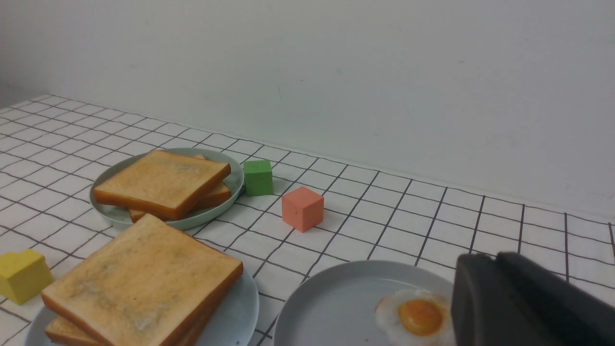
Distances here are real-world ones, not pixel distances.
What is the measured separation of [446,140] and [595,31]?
0.20 metres

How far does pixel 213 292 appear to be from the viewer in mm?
373

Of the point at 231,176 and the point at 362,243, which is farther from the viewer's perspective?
the point at 231,176

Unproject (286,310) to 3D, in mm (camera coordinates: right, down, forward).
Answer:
(-27, 115, 386)

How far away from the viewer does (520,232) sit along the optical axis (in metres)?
0.51

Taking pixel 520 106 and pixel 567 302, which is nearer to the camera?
pixel 567 302

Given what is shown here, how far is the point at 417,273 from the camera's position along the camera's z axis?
0.43 metres

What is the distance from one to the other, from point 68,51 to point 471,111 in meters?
0.74

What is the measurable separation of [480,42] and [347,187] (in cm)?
24.3

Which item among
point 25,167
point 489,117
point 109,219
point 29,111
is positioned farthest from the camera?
point 29,111

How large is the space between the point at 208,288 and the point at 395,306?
169mm

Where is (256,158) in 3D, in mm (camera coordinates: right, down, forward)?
(-93, -34, 677)

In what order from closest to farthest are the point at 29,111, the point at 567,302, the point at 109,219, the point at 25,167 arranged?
the point at 567,302, the point at 109,219, the point at 25,167, the point at 29,111

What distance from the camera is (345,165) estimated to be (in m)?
0.66

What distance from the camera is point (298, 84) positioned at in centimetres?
64.3

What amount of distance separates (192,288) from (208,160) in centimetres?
24.2

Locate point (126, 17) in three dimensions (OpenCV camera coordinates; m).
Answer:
(-0.318, -0.273, 0.731)

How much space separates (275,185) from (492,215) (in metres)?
0.28

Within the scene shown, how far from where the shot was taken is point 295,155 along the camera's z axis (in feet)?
2.25

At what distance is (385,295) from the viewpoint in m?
0.42

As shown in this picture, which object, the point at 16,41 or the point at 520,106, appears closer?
the point at 520,106

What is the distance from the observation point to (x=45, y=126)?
2.595 feet

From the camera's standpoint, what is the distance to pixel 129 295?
36.4 cm
